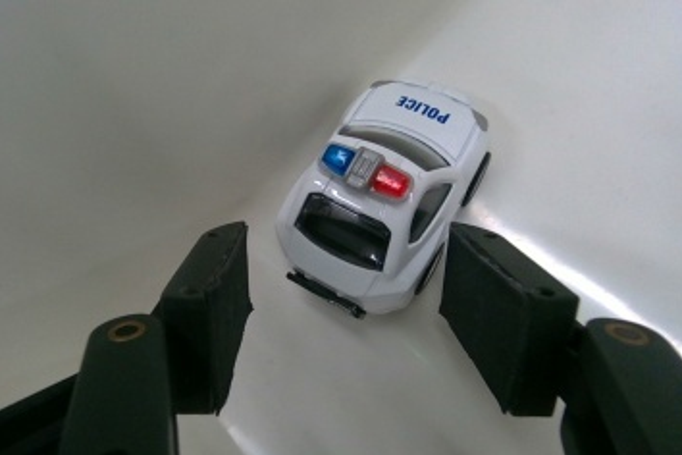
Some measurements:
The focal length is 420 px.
What width must the gripper clear to close on the police car located at 386,199?
(1) 8.7 cm (2) 3.4 cm (3) 5.4 cm (4) 2.1 cm
(2) 3.4 cm
What distance is the police car located at 386,199 from the camera at?
(1) 4.9 cm (2) 1.4 cm (3) 2.6 cm (4) 9.3 cm
(4) 9.3 cm
How long do you think the police car located at 386,199 is?
(1) 1.8 cm (2) 6.1 cm (3) 3.4 cm
(2) 6.1 cm
